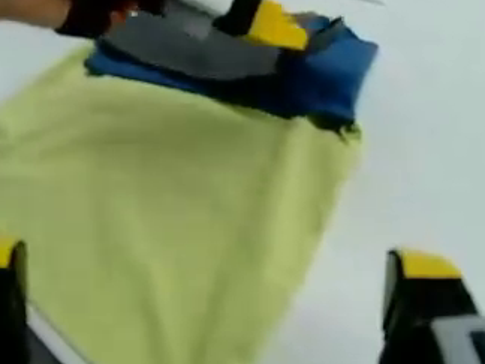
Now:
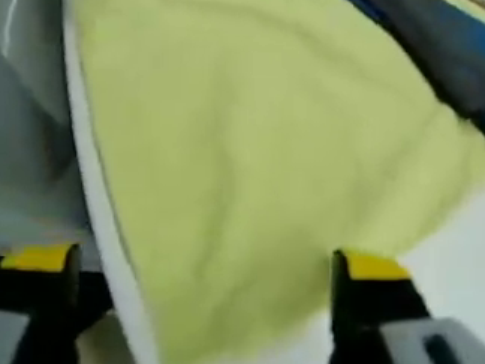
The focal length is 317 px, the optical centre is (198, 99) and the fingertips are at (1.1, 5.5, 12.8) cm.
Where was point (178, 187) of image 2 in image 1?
[109, 305]
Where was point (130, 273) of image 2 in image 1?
out of view
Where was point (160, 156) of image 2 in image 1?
[84, 288]
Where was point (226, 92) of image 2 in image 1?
[108, 213]
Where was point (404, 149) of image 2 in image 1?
[267, 180]
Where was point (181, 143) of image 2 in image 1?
[94, 270]
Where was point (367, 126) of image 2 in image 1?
[228, 181]
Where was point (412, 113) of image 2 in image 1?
[260, 147]
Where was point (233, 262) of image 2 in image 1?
[178, 339]
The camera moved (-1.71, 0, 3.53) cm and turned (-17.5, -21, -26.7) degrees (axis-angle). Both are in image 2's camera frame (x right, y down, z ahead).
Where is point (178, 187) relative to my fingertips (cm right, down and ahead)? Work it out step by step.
In image 1: (109, 305)
Lens distortion: too large to triangulate
Estimated depth ≈ 15.7 cm
Right of the camera = (x − centre x) × depth ÷ focal length = (178 − 198) × 15.7 ÷ 317 = -1.0 cm
Down from the camera = (y − centre y) × depth ÷ focal length = (187 − 99) × 15.7 ÷ 317 = 4.4 cm
Offset = (right, down, depth) − fingertips = (-1.0, 4.4, 15.7) − (1.1, 5.5, 12.8) = (-2.1, -1.1, 2.9) cm
If I closed now, would that point be between the fingertips? no
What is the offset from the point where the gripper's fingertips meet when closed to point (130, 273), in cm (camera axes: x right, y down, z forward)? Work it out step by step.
In image 1: out of view, so can't triangulate
Estimated depth ≈ 13.4 cm
Right of the camera ≈ -3.3 cm
Down from the camera ≈ 8.4 cm
Offset = (right, down, depth) − fingertips = (-3.3, 8.4, 13.4) − (1.1, 5.5, 12.8) = (-4.4, 2.9, 0.6) cm
If I closed now, would that point be between the fingertips? no
